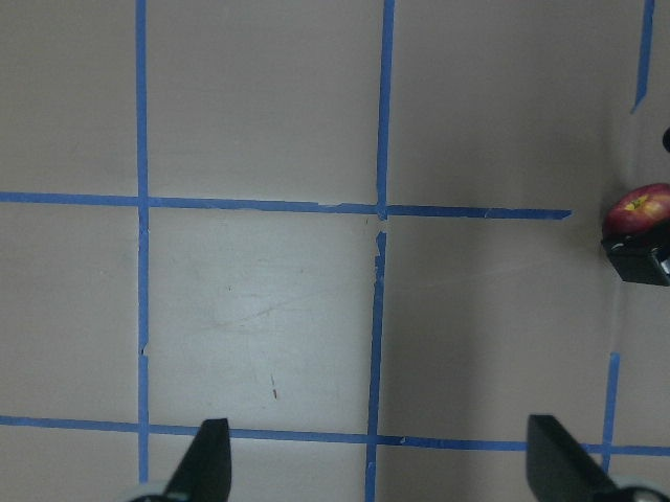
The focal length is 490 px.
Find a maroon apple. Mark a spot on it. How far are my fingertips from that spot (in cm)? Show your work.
Where the fingertips would meet: pixel (375, 426), depth ~ 16.0 cm
Maroon apple: pixel (643, 206), depth ~ 41.9 cm
Forward = object depth - fingertip depth = 41.9 - 16.0 = 25.9 cm
Right of the fingertips ~ 25.2 cm
Down from the fingertips ~ -9.8 cm
Straight-line distance = sqrt(forward**2 + right**2 + down**2) = sqrt(25.9**2 + 25.2**2 + (-9.8)**2) = 37.4 cm
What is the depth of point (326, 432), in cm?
50.5
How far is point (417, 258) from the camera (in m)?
0.484
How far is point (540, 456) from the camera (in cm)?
13.5
